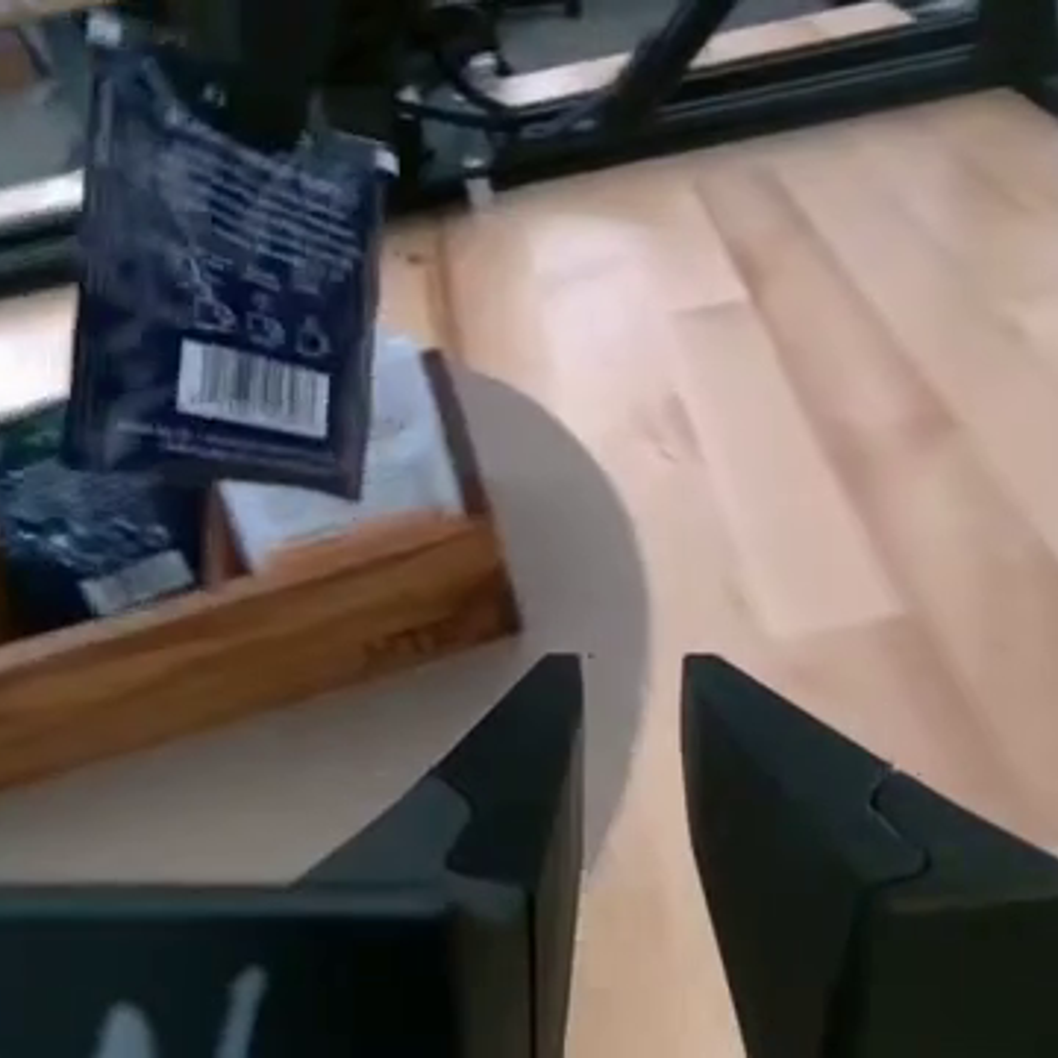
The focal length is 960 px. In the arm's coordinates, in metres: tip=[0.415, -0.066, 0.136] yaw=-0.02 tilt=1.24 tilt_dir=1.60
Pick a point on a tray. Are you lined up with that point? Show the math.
Tray: at (42, 662)
Where the gripper would land, going straight down: below the picture
Gap right in the picture ≈ -0.165 m
Gap up in the picture ≈ 0.108 m
Picture right, in the arm's axes = (cos(yaw), sin(yaw)) = (cos(-0.02), sin(-0.02)) = (1.000, -0.020)
Picture up, in the arm's axes = (-sin(yaw), cos(yaw)) = (0.020, 1.000)
Move = gap right * picture right + gap up * picture up = -0.165 * (1.000, -0.020) + 0.108 * (0.020, 1.000) = (-0.163, 0.111) m
New position = tip + move = (0.415, -0.066) + (-0.163, 0.111) = (0.252, 0.045) m
Length of the move = sqrt((-0.163)^2 + 0.111^2) = 0.197 m
Lined up (within 0.02 m)? 0.197 >= 0.02, so no
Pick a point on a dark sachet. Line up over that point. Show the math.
Dark sachet: at (83, 530)
Where the gripper would land, going straight down: below the picture
Gap right in the picture ≈ -0.168 m
Gap up in the picture ≈ 0.157 m
Picture right, in the arm's axes = (cos(yaw), sin(yaw)) = (cos(-0.02), sin(-0.02)) = (1.000, -0.020)
Picture up, in the arm's axes = (-sin(yaw), cos(yaw)) = (0.020, 1.000)
Move = gap right * picture right + gap up * picture up = -0.168 * (1.000, -0.020) + 0.157 * (0.020, 1.000) = (-0.165, 0.160) m
New position = tip + move = (0.415, -0.066) + (-0.165, 0.160) = (0.250, 0.094) m
Length of the move = sqrt((-0.165)^2 + 0.160^2) = 0.230 m
Already lined up (within 0.02 m)? 0.230 >= 0.02, so no
